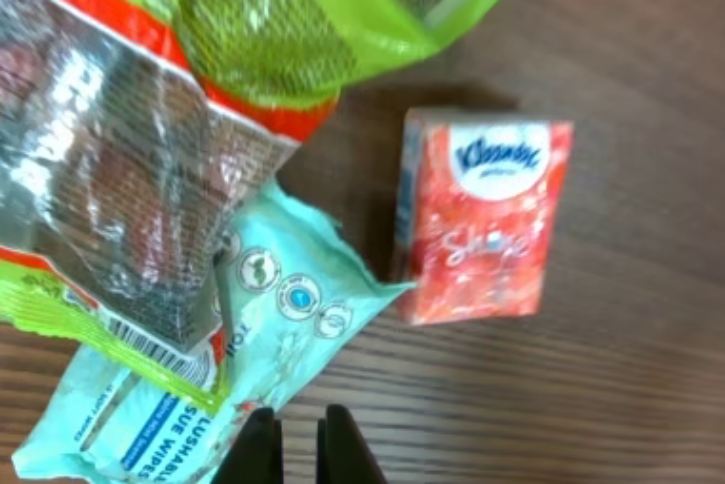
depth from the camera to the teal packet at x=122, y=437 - 191mm.
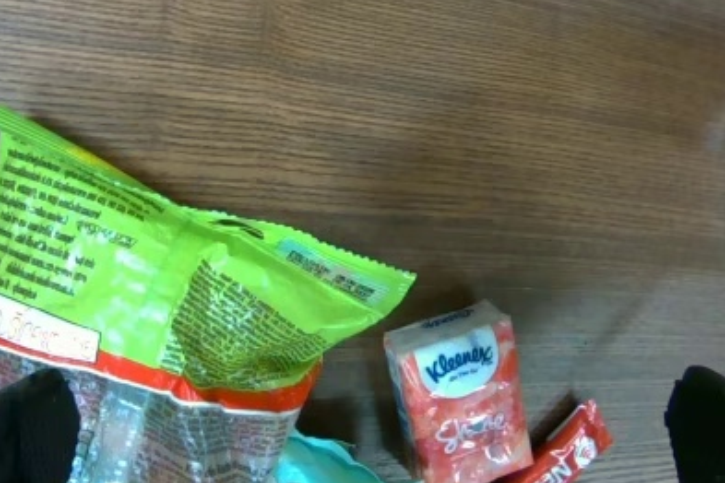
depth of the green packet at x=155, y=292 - 183mm.
